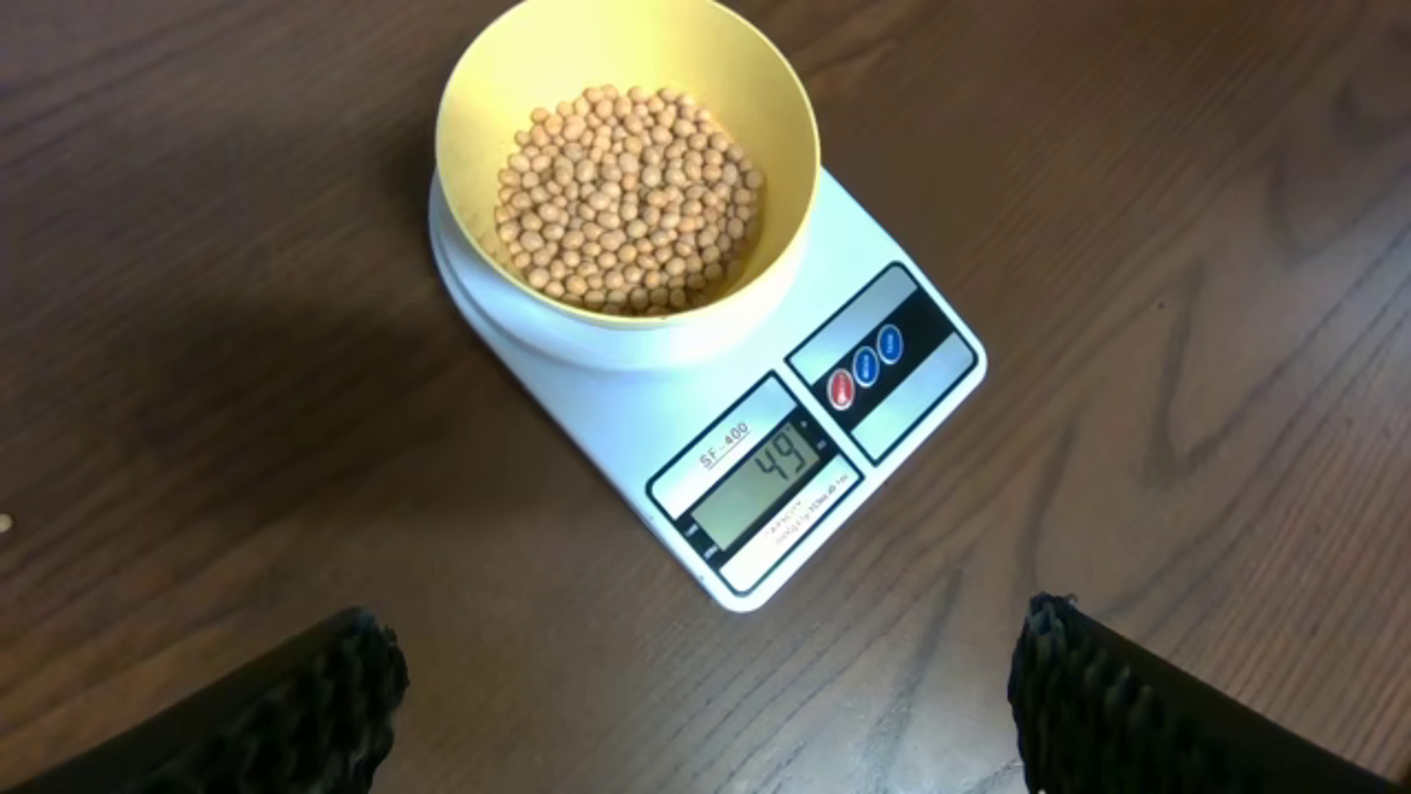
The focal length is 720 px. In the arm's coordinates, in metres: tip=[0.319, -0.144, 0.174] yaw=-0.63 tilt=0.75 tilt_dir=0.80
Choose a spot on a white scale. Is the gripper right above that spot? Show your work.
White scale: at (746, 426)
Spot straight below the gripper: (640, 624)
Gap right in the picture ≈ 0.036 m
Gap up in the picture ≈ 0.072 m
Picture right, in the arm's axes = (cos(yaw), sin(yaw)) = (cos(-0.63), sin(-0.63)) = (0.808, -0.589)
Picture up, in the arm's axes = (-sin(yaw), cos(yaw)) = (0.589, 0.808)
Move = gap right · picture right + gap up · picture up = 0.036 · (0.808, -0.589) + 0.072 · (0.589, 0.808) = (0.071, 0.037) m
Goal = tip + move = (0.319, -0.144) + (0.071, 0.037) = (0.390, -0.107) m
Distance to move = √(0.071² + 0.037²) = 0.080 m
Lined up (within 0.02 m)? 0.080 ≥ 0.02, so no
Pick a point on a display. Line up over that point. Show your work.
Display: at (781, 462)
Spot straight below the gripper: (640, 624)
Gap right in the picture ≈ 0.050 m
Gap up in the picture ≈ 0.060 m
Picture right, in the arm's axes = (cos(yaw), sin(yaw)) = (cos(-0.63), sin(-0.63)) = (0.808, -0.589)
Picture up, in the arm's axes = (-sin(yaw), cos(yaw)) = (0.589, 0.808)
Move = gap right · picture right + gap up · picture up = 0.050 · (0.808, -0.589) + 0.060 · (0.589, 0.808) = (0.076, 0.019) m
Goal = tip + move = (0.319, -0.144) + (0.076, 0.019) = (0.395, -0.125) m
Distance to move = √(0.076² + 0.019²) = 0.078 m
Lined up to begin with (within 0.02 m)? 0.078 ≥ 0.02, so no
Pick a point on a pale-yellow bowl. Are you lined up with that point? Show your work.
Pale-yellow bowl: at (565, 45)
Spot straight below the gripper: (640, 624)
Gap right in the picture ≈ -0.037 m
Gap up in the picture ≈ 0.192 m
Picture right, in the arm's axes = (cos(yaw), sin(yaw)) = (cos(-0.63), sin(-0.63)) = (0.808, -0.589)
Picture up, in the arm's axes = (-sin(yaw), cos(yaw)) = (0.589, 0.808)
Move = gap right · picture right + gap up · picture up = -0.037 · (0.808, -0.589) + 0.192 · (0.589, 0.808) = (0.083, 0.177) m
Goal = tip + move = (0.319, -0.144) + (0.083, 0.177) = (0.402, 0.033) m
Distance to move = √(0.083² + 0.177²) = 0.195 m
Lined up (within 0.02 m)? 0.195 ≥ 0.02, so no
